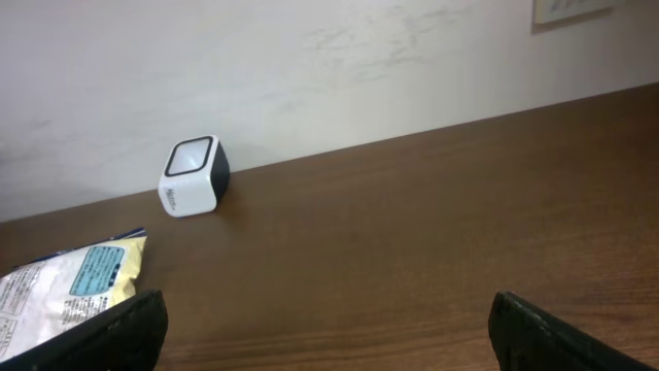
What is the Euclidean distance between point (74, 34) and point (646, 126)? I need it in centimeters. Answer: 87.6 cm
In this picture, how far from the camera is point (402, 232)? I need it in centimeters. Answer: 38.5 cm
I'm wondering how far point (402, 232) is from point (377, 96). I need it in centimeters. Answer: 29.2 cm
